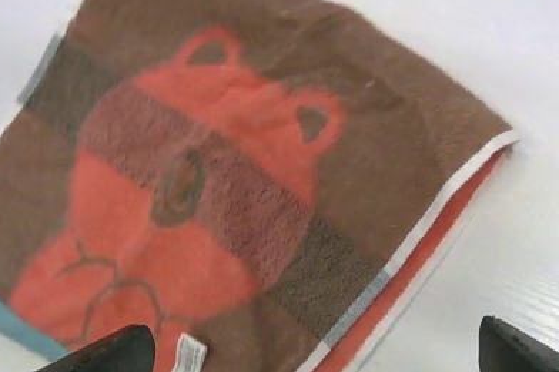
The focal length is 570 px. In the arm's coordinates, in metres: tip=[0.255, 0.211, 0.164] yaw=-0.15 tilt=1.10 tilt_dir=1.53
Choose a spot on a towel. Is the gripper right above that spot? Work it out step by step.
Towel: at (224, 166)
Going straight down, the gripper lands at: (384, 359)
Gap right in the picture ≈ -0.084 m
Gap up in the picture ≈ 0.106 m
Picture right, in the arm's axes = (cos(yaw), sin(yaw)) = (cos(-0.15), sin(-0.15)) = (0.989, -0.149)
Picture up, in the arm's axes = (-sin(yaw), cos(yaw)) = (0.149, 0.989)
Move = gap right × picture right + gap up × picture up = -0.084 × (0.989, -0.149) + 0.106 × (0.149, 0.989) = (-0.067, 0.117) m
Target = tip + move = (0.255, 0.211) + (-0.067, 0.117) = (0.188, 0.328) m
Distance to move = √((-0.067)² + 0.117²) = 0.135 m
Lined up (within 0.02 m)? 0.135 ≥ 0.02, so no
